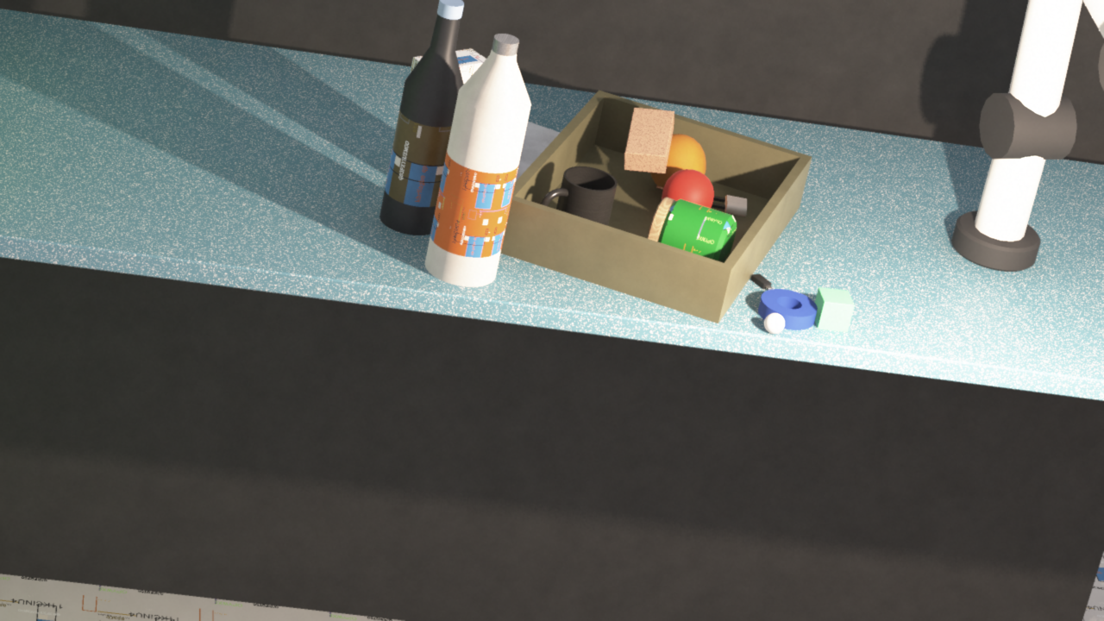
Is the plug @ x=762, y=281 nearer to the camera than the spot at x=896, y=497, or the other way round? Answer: plug @ x=762, y=281
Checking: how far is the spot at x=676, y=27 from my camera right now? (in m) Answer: 4.88
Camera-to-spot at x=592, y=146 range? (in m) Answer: 4.67
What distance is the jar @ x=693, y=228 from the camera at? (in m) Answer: 4.33
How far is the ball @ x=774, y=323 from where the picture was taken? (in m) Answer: 4.27
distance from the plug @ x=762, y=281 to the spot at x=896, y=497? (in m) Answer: 0.97
